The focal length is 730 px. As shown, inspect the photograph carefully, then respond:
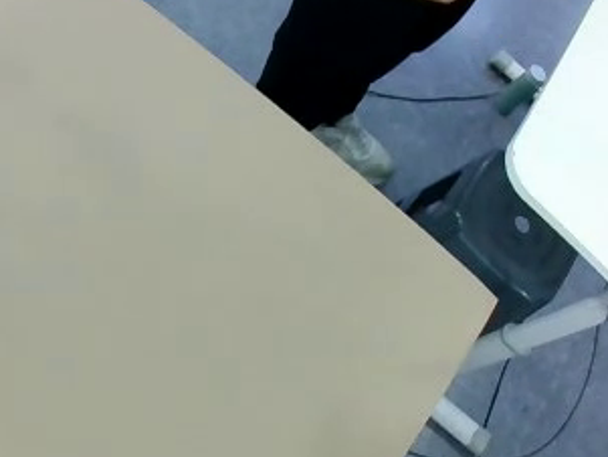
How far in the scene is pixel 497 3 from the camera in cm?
221.3

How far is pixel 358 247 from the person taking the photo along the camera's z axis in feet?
2.32

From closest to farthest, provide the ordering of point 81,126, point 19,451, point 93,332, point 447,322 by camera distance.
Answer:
point 19,451
point 93,332
point 81,126
point 447,322

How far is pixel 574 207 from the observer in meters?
0.83

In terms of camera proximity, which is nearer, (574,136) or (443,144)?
(574,136)

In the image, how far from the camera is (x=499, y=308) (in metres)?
1.39

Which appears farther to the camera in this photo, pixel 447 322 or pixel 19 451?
pixel 447 322

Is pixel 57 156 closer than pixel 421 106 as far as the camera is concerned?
Yes

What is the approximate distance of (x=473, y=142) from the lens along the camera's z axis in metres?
1.97

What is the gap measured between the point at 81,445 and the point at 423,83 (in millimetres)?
1614

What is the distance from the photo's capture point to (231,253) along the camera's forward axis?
2.164 ft

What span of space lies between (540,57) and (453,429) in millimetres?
1216

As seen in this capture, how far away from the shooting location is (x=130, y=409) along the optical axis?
1.905ft

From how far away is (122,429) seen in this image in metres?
0.57

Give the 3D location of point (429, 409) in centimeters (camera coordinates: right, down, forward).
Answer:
(12.1, 16.9, 67.3)

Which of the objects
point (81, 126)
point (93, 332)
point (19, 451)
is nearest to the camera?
point (19, 451)

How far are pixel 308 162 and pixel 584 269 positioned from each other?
1437mm

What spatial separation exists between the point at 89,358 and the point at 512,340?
83.6cm

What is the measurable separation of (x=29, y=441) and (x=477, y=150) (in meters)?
1.63

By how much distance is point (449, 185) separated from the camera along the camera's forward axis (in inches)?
62.03

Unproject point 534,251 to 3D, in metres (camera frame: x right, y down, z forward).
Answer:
(0.444, 0.040, 1.362)

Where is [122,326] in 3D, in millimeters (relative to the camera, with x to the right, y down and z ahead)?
(-153, 83, 602)

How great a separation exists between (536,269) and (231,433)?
0.91 m
